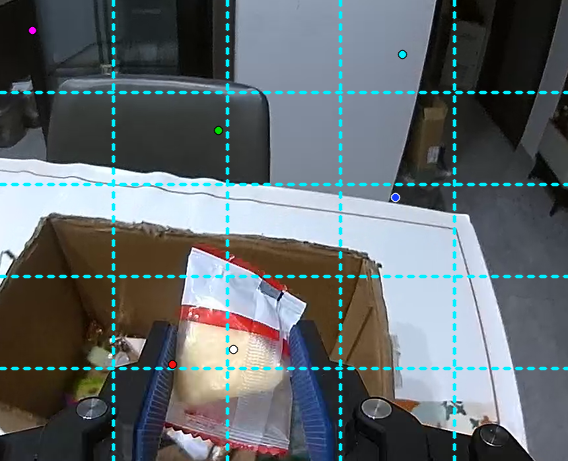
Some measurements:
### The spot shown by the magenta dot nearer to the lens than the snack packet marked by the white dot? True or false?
false

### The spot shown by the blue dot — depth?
155.8 centimeters

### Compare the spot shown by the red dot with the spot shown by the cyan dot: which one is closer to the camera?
the spot shown by the red dot

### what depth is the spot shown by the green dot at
58.0 centimeters

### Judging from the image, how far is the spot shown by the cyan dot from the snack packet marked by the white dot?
123.6 centimeters

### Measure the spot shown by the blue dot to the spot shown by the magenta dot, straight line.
156.8 centimeters

